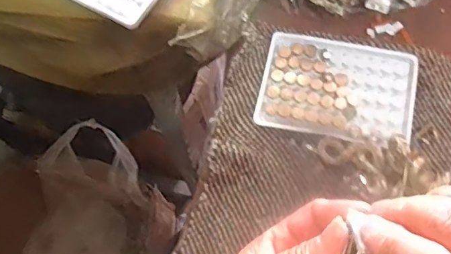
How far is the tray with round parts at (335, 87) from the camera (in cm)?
42.1
